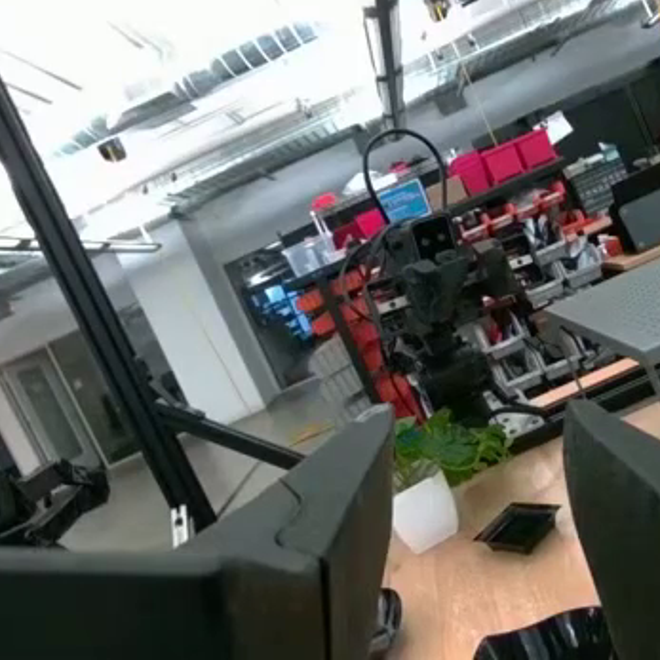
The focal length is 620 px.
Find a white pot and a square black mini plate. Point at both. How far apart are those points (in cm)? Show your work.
White pot: at (425, 508), depth: about 60.0 cm
Square black mini plate: at (522, 525), depth: about 55.9 cm
Offset across the image: about 8.8 cm
Depth offset = 60.0 - 55.9 = 4.1 cm
Straight-line distance = sqrt(offset across the image^2 + depth offset^2) = sqrt(8.8^2 + 4.1^2) = 9.7 cm
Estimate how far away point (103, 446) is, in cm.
473.4
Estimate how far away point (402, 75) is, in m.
4.467
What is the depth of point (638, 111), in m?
4.401
